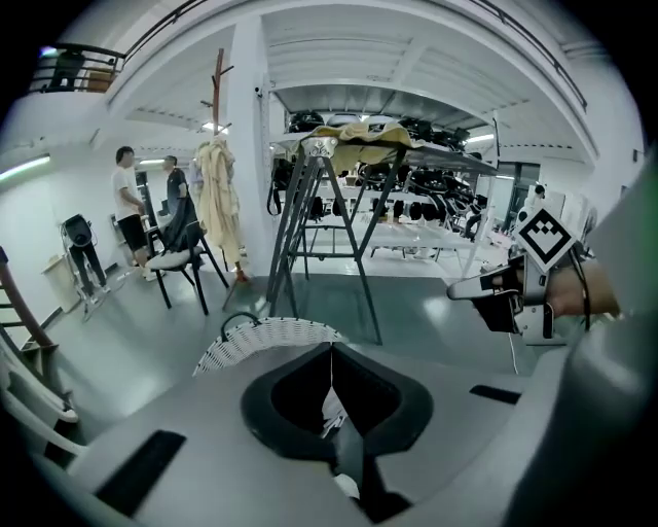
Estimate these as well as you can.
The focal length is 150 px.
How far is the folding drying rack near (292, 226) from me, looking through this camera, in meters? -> 0.473 m
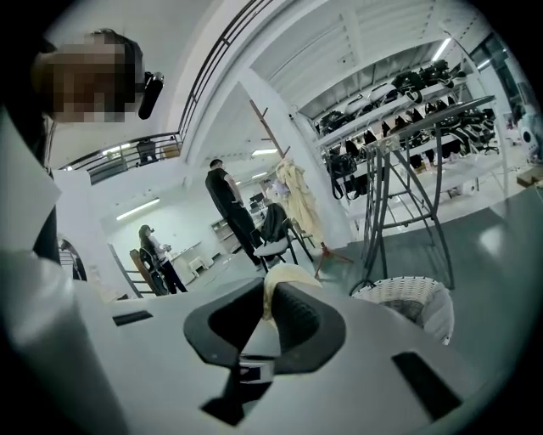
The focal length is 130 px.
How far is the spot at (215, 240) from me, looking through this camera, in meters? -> 3.854 m
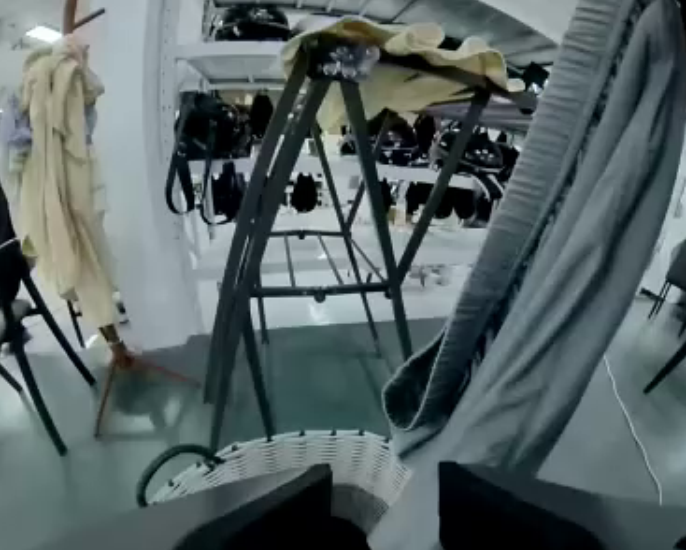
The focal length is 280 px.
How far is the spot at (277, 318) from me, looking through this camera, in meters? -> 1.390 m
